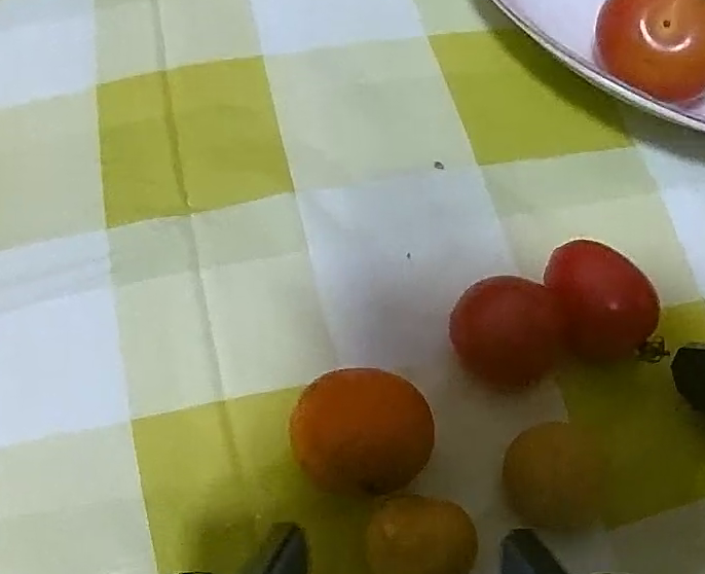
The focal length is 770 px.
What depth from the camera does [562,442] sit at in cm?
17.4

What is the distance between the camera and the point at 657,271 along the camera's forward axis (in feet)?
0.71

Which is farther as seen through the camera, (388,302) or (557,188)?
(557,188)

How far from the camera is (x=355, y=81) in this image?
0.787 feet

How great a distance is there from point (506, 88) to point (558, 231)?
2.17 inches

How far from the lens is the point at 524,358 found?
185 mm

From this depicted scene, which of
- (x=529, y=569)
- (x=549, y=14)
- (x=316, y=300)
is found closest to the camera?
(x=529, y=569)

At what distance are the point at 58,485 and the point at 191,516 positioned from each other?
0.04 m

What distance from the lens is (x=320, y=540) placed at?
176 millimetres

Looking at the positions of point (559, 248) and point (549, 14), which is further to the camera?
point (549, 14)

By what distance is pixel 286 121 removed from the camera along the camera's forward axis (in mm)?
231

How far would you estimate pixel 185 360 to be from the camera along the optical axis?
0.639ft

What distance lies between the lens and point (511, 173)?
22.8 cm

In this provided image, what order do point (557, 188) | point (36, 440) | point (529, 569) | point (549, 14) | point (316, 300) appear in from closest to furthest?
point (529, 569) < point (36, 440) < point (316, 300) < point (557, 188) < point (549, 14)

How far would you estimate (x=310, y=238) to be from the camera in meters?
0.21

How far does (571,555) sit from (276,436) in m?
0.08

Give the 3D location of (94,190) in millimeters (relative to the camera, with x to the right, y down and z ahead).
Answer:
(-76, -29, 216)

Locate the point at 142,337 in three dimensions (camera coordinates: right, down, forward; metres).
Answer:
(-0.055, 0.013, 0.197)

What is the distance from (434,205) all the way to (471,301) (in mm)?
42

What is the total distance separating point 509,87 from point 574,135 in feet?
0.09

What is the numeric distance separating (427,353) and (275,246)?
0.167ft

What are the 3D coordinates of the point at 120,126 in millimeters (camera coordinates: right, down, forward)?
(-71, -50, 227)

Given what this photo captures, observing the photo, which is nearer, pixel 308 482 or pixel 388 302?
pixel 308 482
